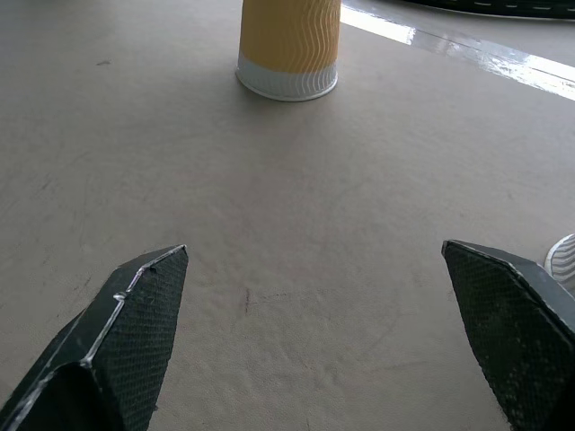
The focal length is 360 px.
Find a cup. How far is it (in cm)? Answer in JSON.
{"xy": [287, 45], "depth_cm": 21.5}
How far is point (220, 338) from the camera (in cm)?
13.0
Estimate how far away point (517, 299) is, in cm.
6.8
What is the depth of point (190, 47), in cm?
26.8
